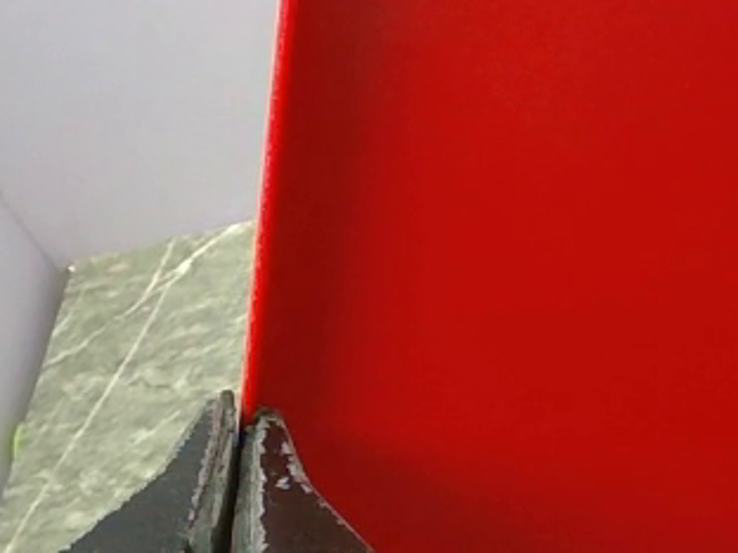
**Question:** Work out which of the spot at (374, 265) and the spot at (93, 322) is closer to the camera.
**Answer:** the spot at (374, 265)

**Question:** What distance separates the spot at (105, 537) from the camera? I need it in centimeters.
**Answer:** 8.7 cm

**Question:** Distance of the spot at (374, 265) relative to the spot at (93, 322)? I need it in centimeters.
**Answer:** 75.9 cm

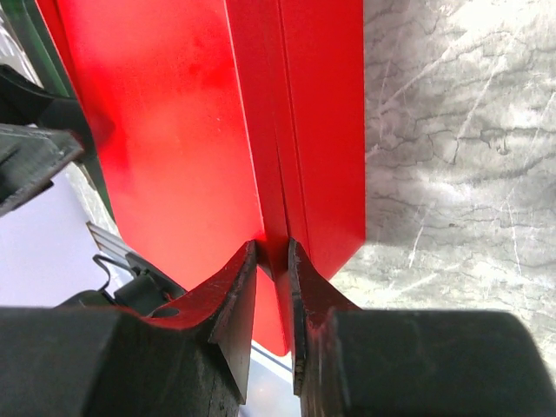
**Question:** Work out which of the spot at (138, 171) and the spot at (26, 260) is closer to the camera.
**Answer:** the spot at (138, 171)

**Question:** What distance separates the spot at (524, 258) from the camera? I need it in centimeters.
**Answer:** 15.4 cm

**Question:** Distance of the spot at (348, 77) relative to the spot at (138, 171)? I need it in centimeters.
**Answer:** 13.7 cm

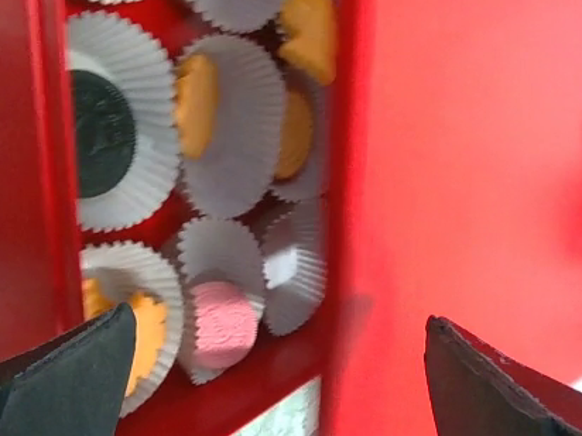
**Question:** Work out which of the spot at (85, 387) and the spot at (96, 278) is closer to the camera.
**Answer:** the spot at (85, 387)

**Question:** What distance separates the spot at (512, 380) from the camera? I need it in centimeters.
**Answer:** 9.5 cm

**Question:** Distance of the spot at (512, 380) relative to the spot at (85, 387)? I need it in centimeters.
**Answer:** 8.5 cm

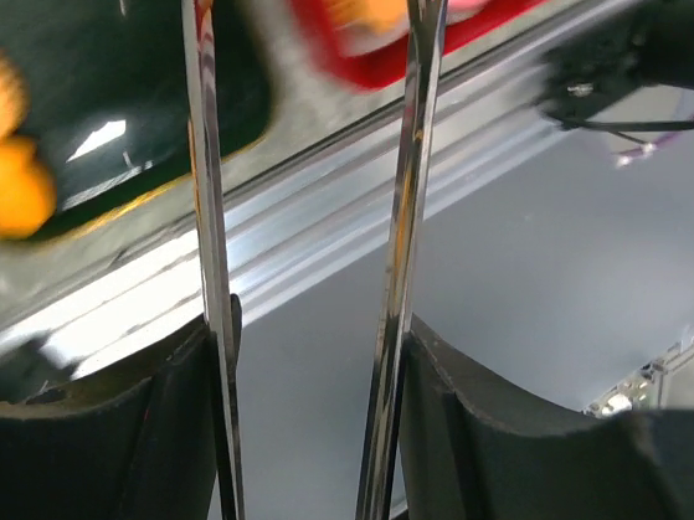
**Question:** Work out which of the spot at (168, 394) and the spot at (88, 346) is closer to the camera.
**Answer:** the spot at (168, 394)

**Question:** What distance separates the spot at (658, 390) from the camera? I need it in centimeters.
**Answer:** 68.3 cm

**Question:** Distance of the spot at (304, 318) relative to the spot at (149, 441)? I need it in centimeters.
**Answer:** 30.4 cm

